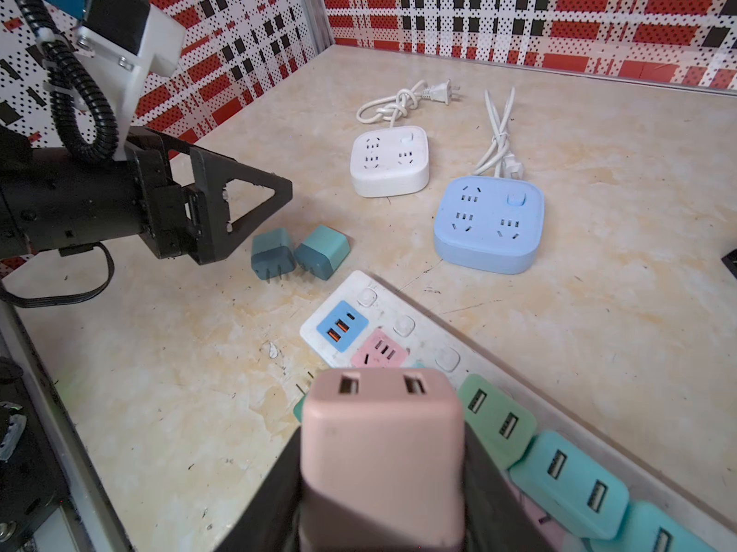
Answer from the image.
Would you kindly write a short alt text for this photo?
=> A gripper holds a pink plug adapter above a power strip on a tabletop, with another robot arm on the left.
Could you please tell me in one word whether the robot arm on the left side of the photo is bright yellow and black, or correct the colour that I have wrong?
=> White
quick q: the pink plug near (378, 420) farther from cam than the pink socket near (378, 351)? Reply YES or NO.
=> NO.
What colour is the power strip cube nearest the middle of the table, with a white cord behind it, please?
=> It is light blue.
